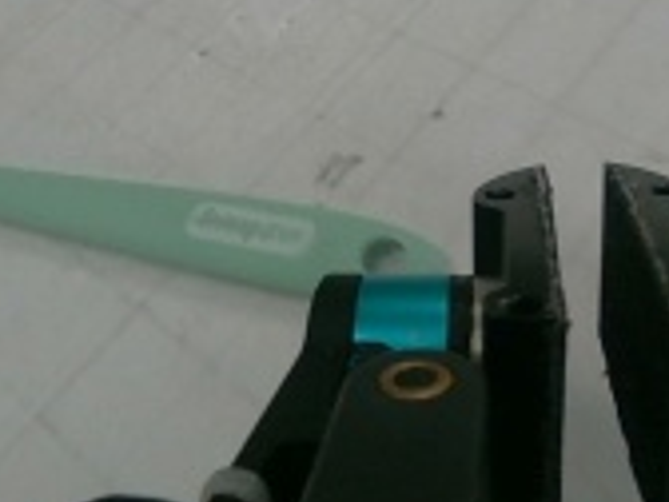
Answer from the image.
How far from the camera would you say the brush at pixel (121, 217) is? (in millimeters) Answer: The camera is 166 millimeters from the brush at pixel (121, 217).
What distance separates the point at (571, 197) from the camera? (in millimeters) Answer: Its depth is about 141 millimeters.
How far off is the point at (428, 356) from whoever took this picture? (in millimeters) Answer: That's 67 millimeters.
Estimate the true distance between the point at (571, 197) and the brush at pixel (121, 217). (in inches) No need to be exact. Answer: 3 inches
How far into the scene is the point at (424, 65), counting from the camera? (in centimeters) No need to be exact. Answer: Roughly 17 centimeters.
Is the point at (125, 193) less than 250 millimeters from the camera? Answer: Yes.
